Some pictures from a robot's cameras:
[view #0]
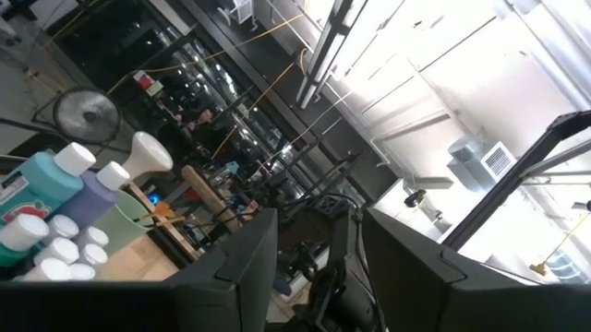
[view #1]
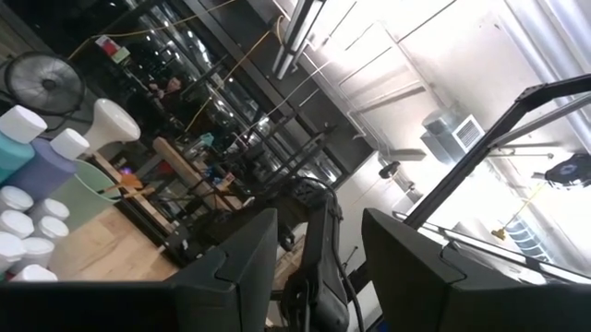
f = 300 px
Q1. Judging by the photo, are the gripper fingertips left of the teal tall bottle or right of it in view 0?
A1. right

